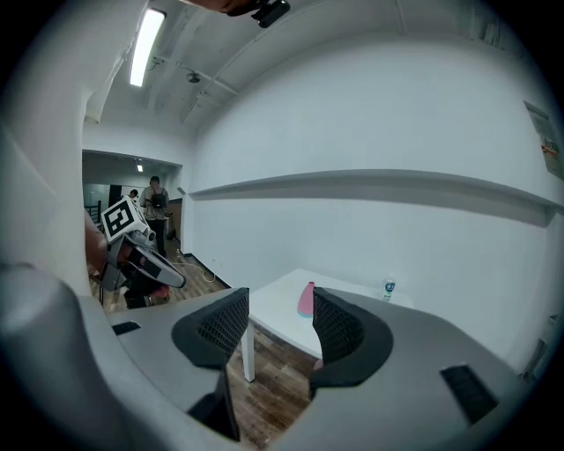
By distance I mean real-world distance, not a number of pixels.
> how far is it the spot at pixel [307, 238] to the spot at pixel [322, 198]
That's roughly 339 mm.
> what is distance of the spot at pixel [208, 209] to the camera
Estimated at 2272 mm.
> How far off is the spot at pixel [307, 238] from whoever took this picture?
Around 1073 mm.
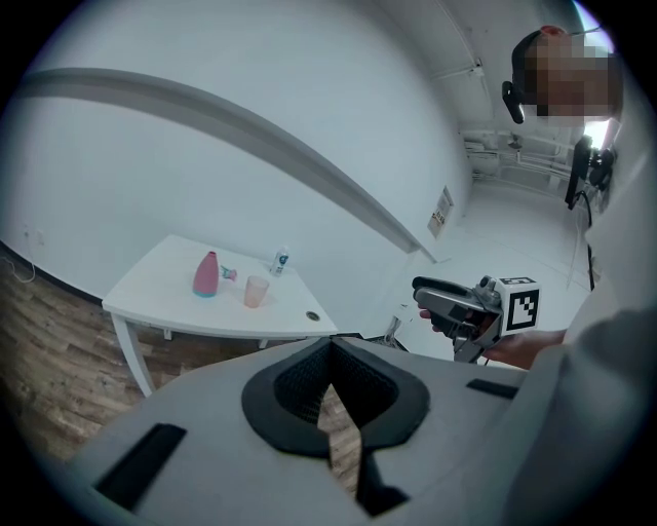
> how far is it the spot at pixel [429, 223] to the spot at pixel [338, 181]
That's roughly 1269 mm.
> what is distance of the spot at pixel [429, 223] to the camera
Estimated at 1623 mm.
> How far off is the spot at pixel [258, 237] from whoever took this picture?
Around 940 mm.
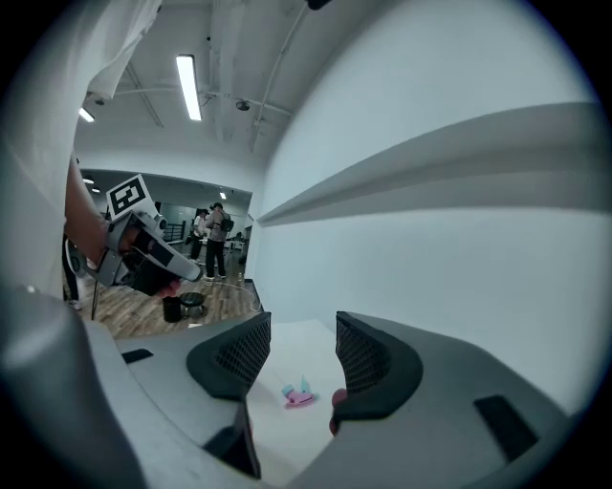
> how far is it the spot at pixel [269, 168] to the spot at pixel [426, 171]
That's roughly 2968 mm.
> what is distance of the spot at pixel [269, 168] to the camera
Estimated at 2801 mm.
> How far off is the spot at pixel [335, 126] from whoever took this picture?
Around 689 mm.
